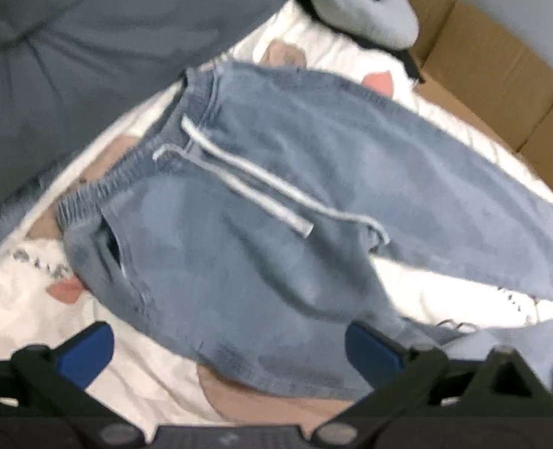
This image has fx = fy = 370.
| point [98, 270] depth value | 0.357 m |
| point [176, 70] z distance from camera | 0.517 m |
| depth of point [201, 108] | 0.490 m |
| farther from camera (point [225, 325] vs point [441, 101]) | Point [441, 101] |
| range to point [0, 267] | 0.339 m |
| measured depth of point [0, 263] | 0.342 m |
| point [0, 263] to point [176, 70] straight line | 0.373 m |
